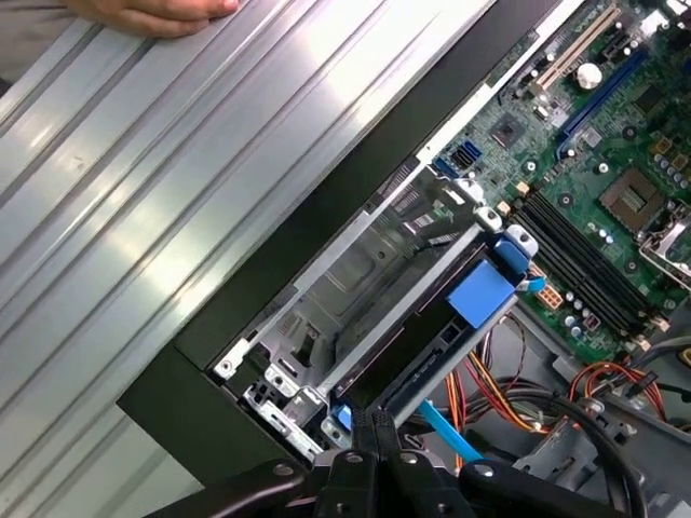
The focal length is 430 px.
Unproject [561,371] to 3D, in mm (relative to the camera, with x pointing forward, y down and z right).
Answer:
(344, 87, 175)

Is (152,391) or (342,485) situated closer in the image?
(342,485)

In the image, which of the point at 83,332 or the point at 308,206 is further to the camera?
the point at 83,332

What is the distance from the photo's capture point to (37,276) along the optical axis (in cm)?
34.8

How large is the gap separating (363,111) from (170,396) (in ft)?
0.875

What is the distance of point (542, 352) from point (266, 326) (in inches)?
10.31

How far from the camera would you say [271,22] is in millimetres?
351

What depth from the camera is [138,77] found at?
34.9cm

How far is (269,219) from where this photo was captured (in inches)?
13.89

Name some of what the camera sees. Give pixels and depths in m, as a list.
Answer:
- disk (416, 336): 0.200 m
- drive cage (367, 264): 0.352 m

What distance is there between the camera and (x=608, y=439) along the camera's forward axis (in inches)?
10.71

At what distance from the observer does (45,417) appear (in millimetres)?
349

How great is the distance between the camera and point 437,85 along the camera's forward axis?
0.179m

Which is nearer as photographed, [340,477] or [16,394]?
[340,477]

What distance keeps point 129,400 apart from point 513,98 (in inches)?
13.12

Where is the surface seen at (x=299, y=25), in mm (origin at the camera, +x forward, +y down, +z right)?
(352, -199, -38)

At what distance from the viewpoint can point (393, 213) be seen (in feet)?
1.117

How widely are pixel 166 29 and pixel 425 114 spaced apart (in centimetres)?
26.9
